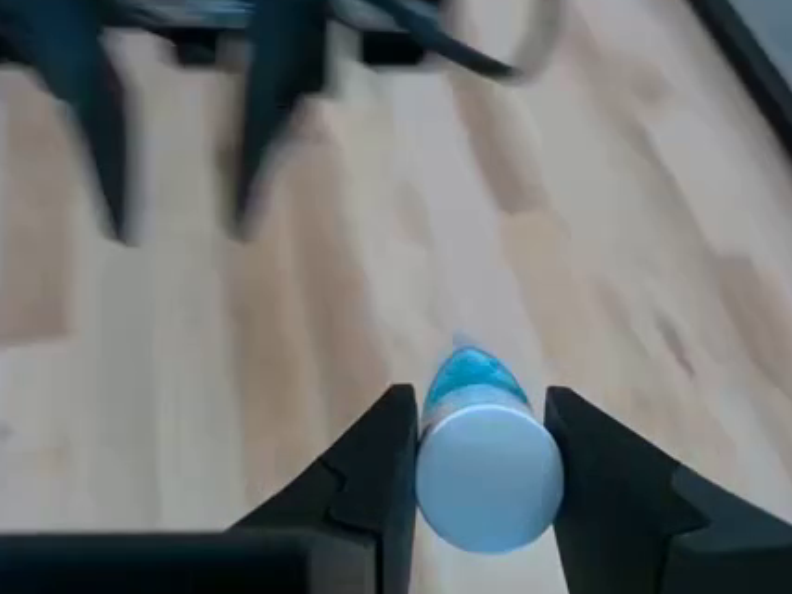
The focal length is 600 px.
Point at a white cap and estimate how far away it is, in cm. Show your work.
Position in the image: (490, 463)
Edges: (489, 403), (489, 552)
Span in the image = 552 − 403 = 149 px
Physical span ≈ 2.2 cm
Depth = focal length × physical span ÷ span in the image = 600 × 2.2 ÷ 149 = 8.9 cm
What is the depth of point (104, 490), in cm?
30.5
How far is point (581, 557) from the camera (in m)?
0.083
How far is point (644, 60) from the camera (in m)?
0.473
